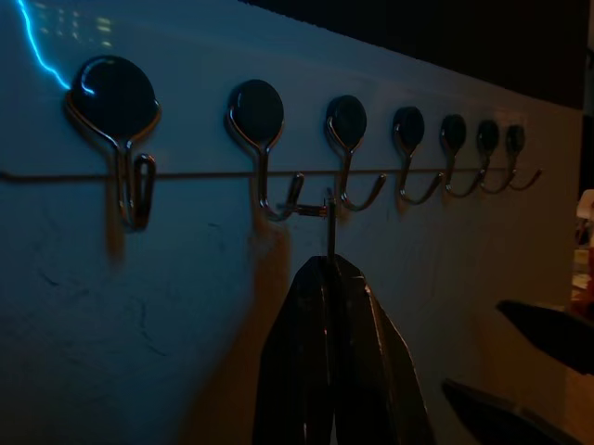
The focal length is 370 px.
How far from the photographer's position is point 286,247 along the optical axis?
139 mm

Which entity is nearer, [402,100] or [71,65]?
[71,65]

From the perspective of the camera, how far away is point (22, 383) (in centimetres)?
9.2

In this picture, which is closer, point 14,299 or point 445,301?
point 14,299

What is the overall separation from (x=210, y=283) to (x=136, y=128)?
0.174ft

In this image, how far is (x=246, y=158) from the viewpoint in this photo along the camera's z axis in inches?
4.81

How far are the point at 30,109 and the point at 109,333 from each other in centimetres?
6.1

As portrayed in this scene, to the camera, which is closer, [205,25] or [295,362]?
[295,362]

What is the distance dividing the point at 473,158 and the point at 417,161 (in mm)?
58

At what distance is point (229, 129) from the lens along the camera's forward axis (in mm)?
117

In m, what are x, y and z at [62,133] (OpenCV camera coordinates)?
(-0.057, -0.022, 0.089)

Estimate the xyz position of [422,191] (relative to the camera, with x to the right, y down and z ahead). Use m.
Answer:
(0.064, -0.016, 0.190)

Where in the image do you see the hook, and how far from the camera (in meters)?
[264,154], 0.124 meters

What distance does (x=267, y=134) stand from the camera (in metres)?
0.122

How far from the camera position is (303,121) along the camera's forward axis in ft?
0.444

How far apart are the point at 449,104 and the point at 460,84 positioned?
18 mm

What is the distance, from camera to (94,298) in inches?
3.93

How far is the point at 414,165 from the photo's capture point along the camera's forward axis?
182mm
